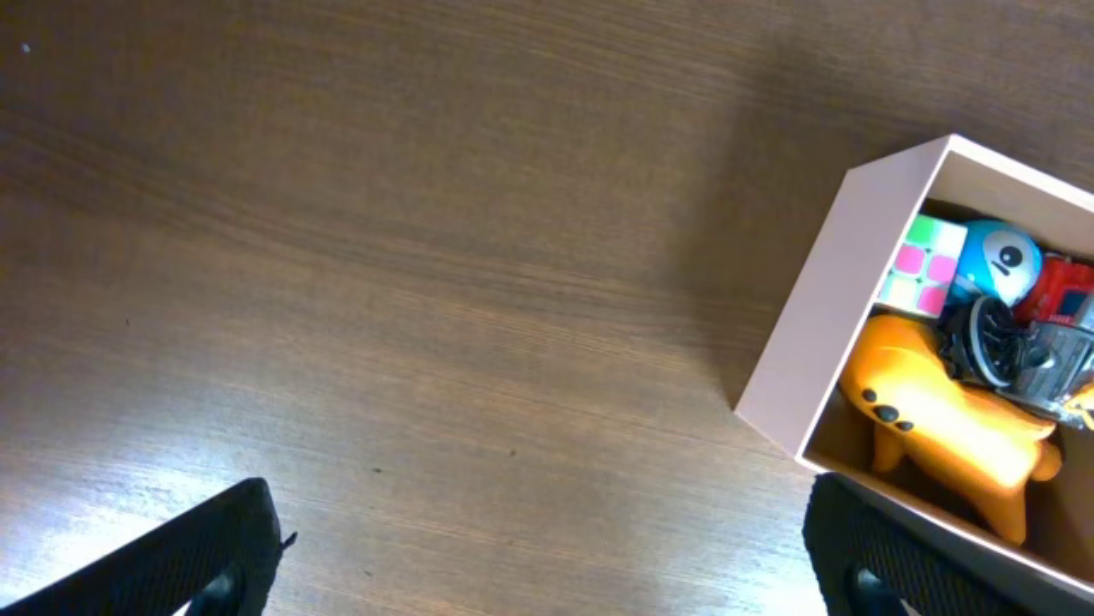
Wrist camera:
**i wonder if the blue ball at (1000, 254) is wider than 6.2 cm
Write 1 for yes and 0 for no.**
0

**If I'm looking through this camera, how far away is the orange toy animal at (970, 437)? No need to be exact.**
~32 cm

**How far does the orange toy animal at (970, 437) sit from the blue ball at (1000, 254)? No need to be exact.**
~11 cm

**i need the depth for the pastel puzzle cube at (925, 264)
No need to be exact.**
~33 cm

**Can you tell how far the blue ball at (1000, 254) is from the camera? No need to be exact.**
~33 cm

